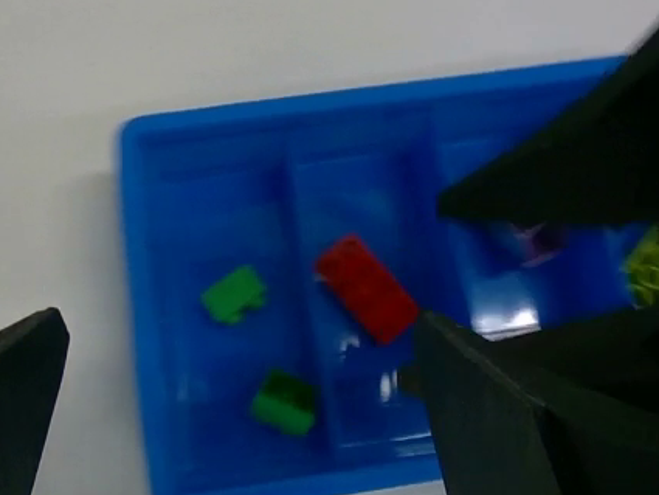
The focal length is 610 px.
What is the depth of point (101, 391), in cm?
36.8
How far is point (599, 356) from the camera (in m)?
0.132
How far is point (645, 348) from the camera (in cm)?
12.3
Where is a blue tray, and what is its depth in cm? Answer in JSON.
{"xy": [256, 185], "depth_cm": 39.0}
